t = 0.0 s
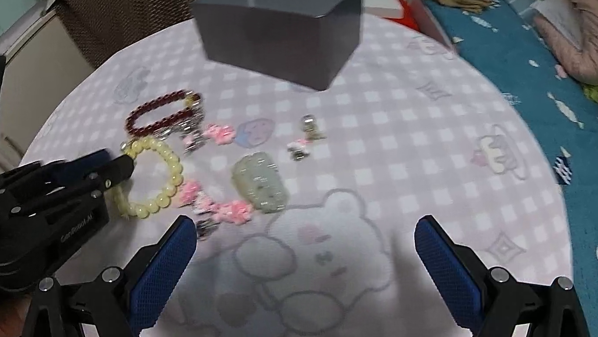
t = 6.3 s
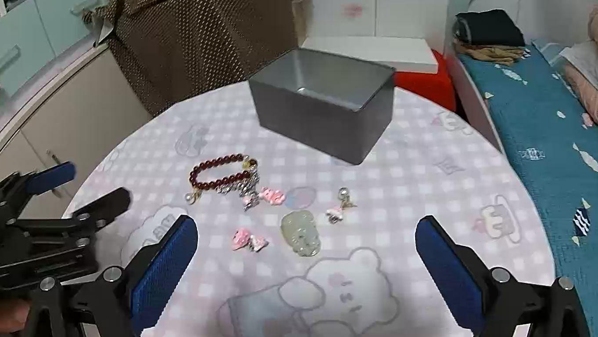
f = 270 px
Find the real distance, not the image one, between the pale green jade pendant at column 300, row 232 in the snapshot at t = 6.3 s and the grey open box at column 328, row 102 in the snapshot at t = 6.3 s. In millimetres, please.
115 mm
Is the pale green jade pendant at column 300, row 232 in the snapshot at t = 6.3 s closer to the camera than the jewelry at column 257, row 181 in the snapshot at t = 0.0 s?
No
